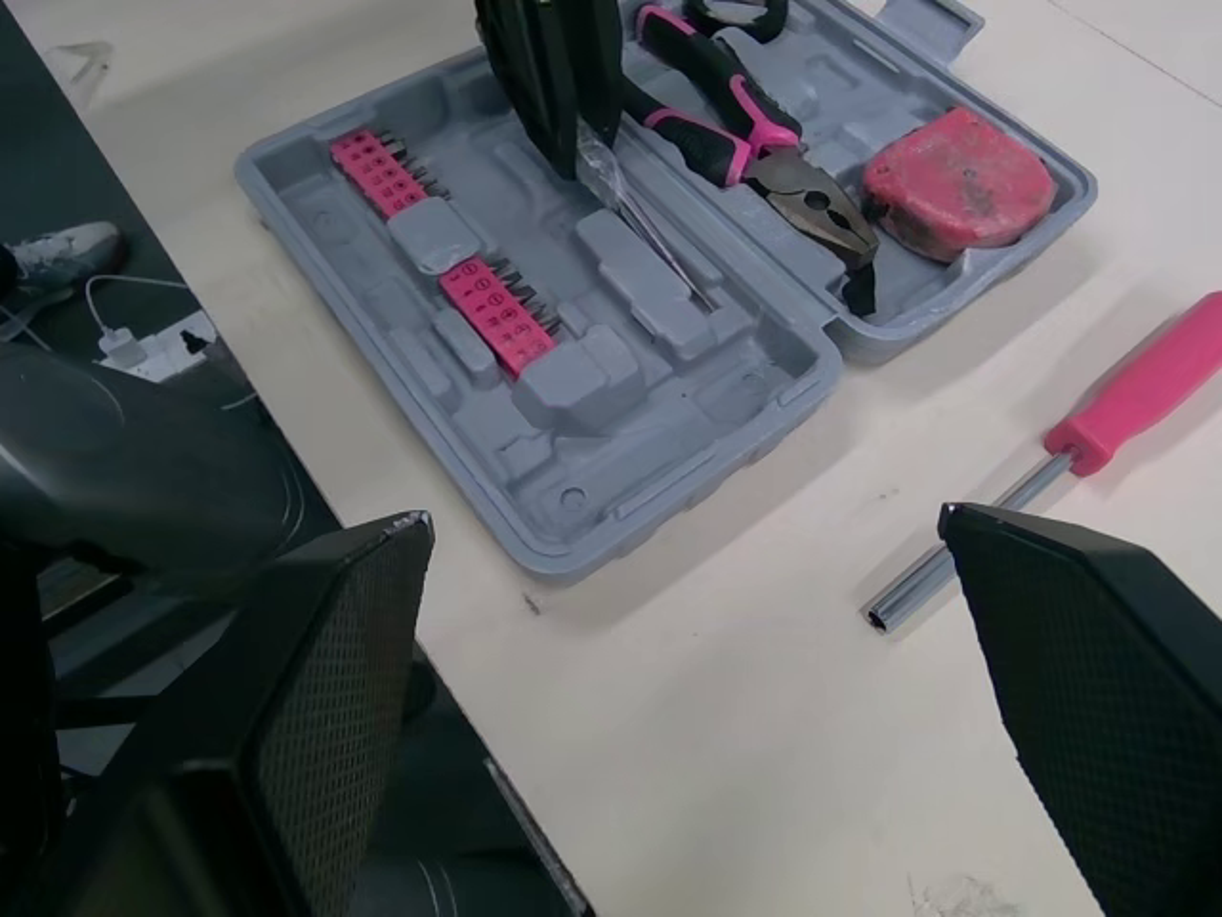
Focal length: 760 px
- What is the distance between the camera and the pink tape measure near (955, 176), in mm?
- It's 267 millimeters away.
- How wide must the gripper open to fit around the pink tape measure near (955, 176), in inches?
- About 2.3 inches across.
